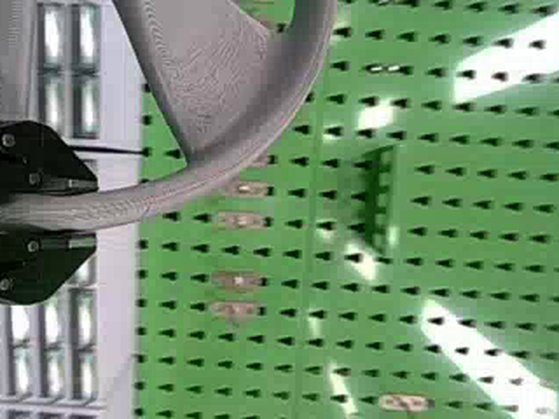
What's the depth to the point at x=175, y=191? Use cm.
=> 15 cm
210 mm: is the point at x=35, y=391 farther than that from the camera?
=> Yes
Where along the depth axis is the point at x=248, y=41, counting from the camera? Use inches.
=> 7 in
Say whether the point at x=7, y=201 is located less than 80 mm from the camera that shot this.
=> No
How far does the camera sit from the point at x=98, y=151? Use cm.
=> 45 cm
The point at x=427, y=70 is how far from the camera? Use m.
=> 0.60 m
